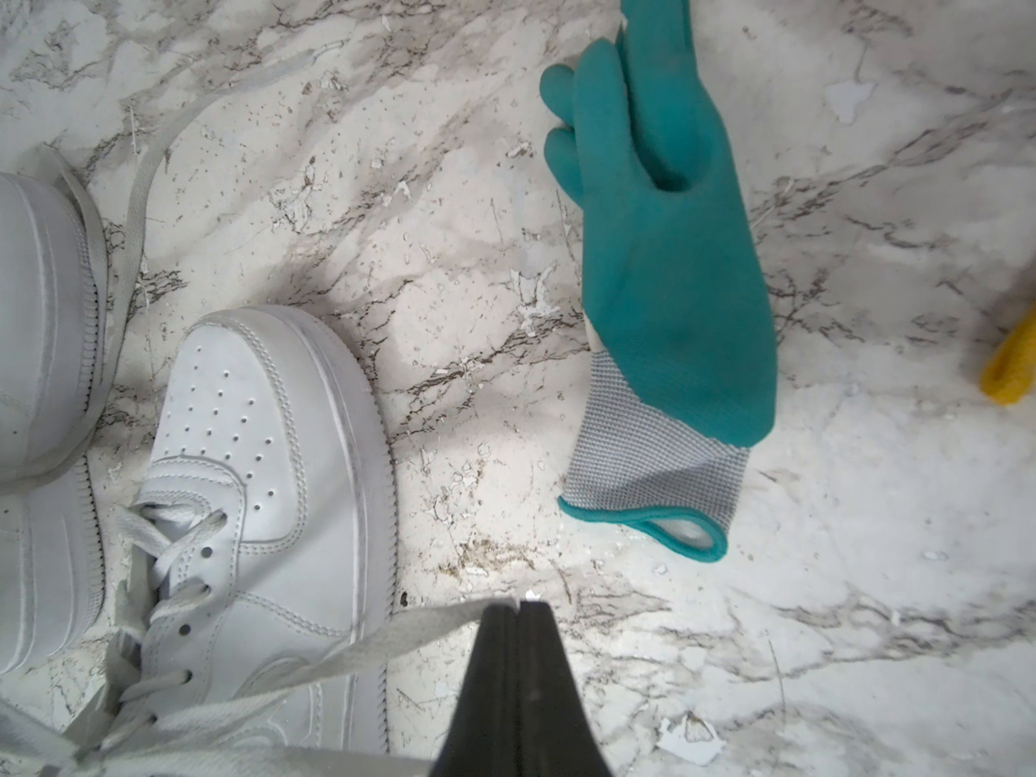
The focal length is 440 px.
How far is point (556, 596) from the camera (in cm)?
19.7
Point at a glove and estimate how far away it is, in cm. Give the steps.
Position in the image: (667, 269)
Opposite edges: (582, 284), (764, 277)
Size in pixels = √((764 − 582)² + (284 − 277)²) = 182 px
Real size ≈ 6.0 cm
Distance = focal length × real size ÷ size in pixels = 440 × 6.0 ÷ 182 = 14.5 cm
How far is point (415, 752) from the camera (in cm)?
22.0
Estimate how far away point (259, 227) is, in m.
0.244
